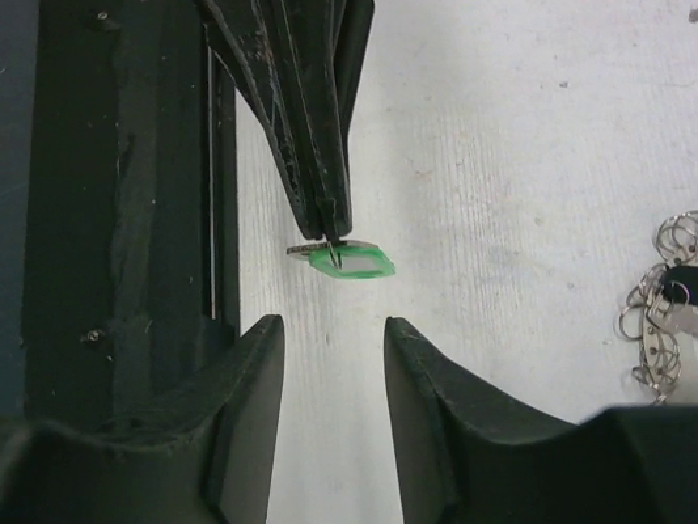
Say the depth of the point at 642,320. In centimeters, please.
29.8 cm from the camera.
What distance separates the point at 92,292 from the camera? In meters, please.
Depth: 0.349 m.
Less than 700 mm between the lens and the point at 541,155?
Yes.
